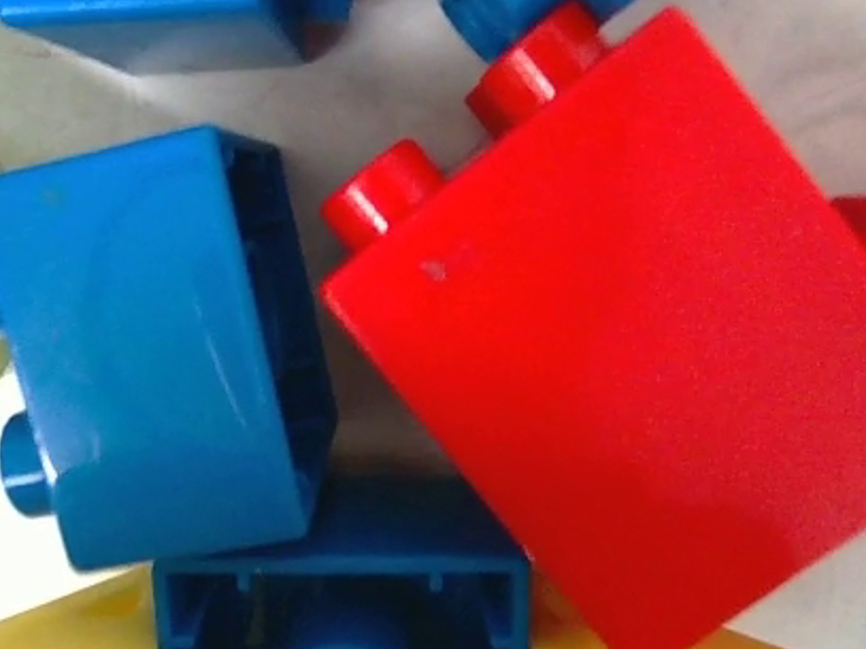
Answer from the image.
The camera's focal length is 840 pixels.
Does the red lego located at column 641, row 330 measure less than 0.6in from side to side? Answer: No.
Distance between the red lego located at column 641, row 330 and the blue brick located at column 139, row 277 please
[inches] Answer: 1.4in.
